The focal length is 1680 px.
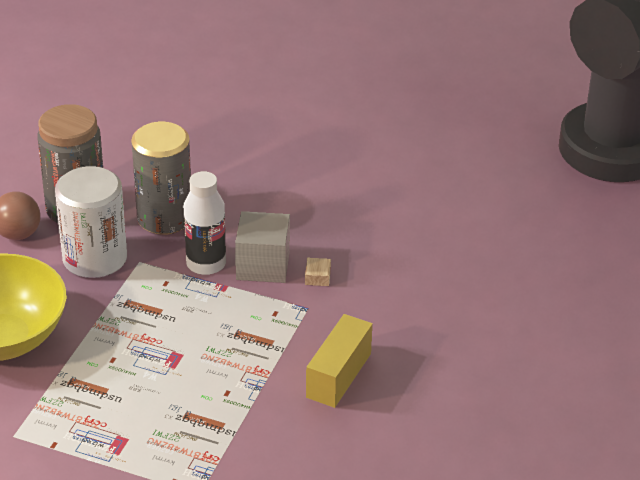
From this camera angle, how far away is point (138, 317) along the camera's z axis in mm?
1869

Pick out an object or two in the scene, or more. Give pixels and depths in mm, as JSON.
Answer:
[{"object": "can", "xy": [161, 176], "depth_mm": 1919}]

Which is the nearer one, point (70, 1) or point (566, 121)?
point (566, 121)

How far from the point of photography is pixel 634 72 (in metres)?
2.00

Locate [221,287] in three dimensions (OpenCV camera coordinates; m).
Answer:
(-0.112, 0.054, 1.909)

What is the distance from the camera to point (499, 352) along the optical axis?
183.5 centimetres

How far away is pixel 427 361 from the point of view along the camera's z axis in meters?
1.82

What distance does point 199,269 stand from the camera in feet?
6.31

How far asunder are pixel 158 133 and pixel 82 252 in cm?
16.3

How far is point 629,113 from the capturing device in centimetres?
203.4

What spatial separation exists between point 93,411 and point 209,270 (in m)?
0.25

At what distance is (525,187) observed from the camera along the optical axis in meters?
2.06

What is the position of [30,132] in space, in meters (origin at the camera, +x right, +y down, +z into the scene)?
(-0.367, -0.136, 2.130)

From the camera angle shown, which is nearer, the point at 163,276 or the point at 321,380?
the point at 321,380

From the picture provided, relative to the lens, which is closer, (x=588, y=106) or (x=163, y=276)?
(x=163, y=276)

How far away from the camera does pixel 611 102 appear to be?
2027mm

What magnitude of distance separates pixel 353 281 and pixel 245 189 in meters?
0.21

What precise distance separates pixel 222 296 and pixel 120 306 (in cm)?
11.5
